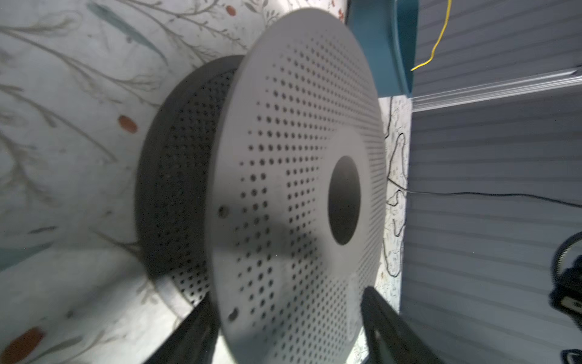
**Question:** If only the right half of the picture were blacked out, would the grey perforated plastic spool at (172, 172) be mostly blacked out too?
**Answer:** no

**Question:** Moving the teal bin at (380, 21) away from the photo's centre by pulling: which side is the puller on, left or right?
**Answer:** right

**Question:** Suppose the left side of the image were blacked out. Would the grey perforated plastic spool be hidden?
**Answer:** yes

